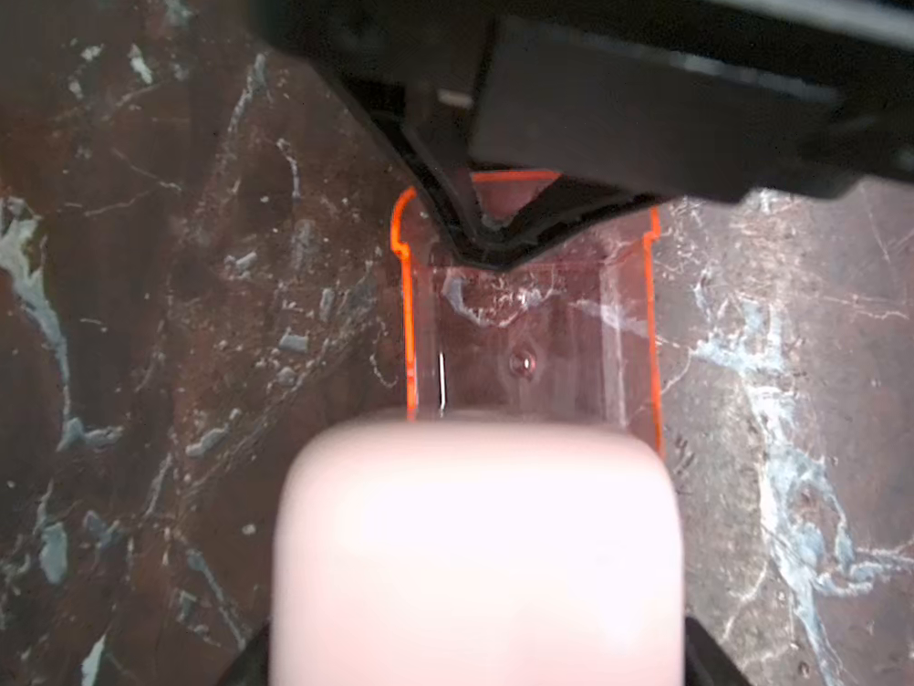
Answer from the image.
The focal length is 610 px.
With respect to the fingers, the tray at pixel 527,341 is located on the right.
Measured along the approach axis, the fingertips are short of the tray at pixel 527,341 by 7.3 cm.
In end-effector coordinates, the vertical delta from the gripper's pointing axis to the tray at pixel 527,341 is 0.7 cm up.
